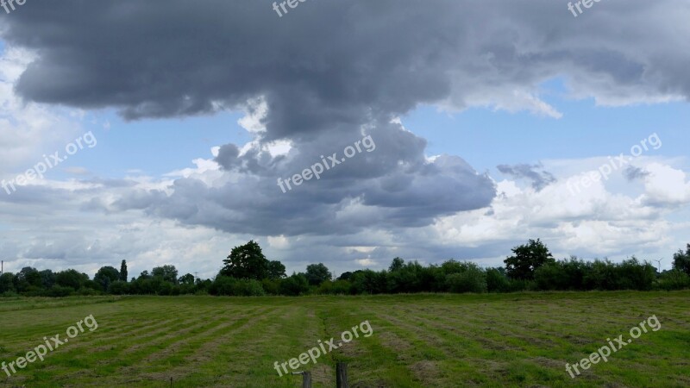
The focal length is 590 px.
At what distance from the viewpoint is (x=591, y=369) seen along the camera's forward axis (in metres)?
22.1

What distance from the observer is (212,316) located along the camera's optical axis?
5953 centimetres

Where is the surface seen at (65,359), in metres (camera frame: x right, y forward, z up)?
(-13.19, 27.86, -7.85)

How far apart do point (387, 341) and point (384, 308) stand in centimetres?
3560

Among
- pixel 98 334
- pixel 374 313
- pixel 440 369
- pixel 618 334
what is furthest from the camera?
pixel 374 313

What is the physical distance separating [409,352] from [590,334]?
10.3m

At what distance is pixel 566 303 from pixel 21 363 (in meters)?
54.7

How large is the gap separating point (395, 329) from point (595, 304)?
2987 cm

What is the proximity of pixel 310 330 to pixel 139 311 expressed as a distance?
3714cm

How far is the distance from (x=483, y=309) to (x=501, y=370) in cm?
3691

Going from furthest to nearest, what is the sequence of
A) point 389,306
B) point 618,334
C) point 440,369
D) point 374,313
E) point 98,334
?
point 389,306, point 374,313, point 98,334, point 618,334, point 440,369

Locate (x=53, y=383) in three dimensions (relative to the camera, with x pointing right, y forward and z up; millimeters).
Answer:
(-11349, 22984, -7381)

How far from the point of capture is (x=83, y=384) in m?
22.6

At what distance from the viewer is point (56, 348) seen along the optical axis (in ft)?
104

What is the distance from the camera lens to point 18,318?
2596 inches

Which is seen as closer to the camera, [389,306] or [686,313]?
[686,313]

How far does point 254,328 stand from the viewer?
1769 inches

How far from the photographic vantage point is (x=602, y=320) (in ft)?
130

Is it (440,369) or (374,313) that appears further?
(374,313)

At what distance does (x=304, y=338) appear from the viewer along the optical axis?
3962cm

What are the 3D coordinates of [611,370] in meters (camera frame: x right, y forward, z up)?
(9.93, 21.92, -6.56)

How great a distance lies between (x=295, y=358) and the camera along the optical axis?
96.0 feet

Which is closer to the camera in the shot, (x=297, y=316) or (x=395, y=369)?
(x=395, y=369)
